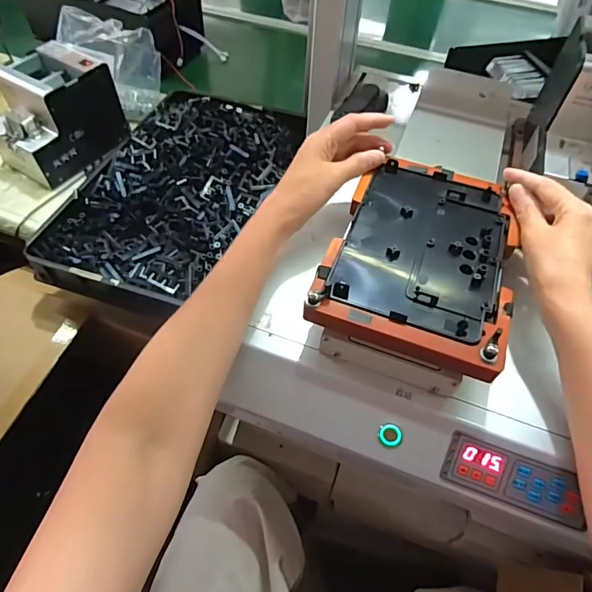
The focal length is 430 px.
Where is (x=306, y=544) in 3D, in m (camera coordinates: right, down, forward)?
(0.022, 0.502, 0.873)

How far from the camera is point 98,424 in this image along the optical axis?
0.968 feet

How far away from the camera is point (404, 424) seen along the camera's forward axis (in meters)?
0.374

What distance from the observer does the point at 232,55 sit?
159.2 centimetres

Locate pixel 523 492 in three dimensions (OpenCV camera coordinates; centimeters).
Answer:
(18.4, 16.0, 35.1)

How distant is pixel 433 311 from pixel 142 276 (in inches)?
15.50

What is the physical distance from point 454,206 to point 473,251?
0.197 ft

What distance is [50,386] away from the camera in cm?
59.8

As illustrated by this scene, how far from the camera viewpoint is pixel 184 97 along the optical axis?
0.797 metres

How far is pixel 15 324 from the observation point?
2.092ft

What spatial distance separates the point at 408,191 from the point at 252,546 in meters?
0.434

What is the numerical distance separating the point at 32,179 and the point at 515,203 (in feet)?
2.483

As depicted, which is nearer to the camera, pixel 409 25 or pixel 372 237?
pixel 372 237

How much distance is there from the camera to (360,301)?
1.169 ft

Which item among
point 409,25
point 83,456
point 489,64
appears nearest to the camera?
point 83,456

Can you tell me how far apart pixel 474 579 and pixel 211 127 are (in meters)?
0.964

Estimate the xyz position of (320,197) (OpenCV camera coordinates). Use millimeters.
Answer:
(24, -96, 420)

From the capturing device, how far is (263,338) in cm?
40.2

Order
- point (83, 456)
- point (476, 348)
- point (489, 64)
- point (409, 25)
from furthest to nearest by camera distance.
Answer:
point (409, 25)
point (489, 64)
point (476, 348)
point (83, 456)

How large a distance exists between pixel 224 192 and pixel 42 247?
0.268 metres

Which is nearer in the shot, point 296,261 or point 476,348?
point 476,348

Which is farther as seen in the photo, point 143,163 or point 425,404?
point 143,163

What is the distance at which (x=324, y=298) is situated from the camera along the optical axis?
0.351 meters
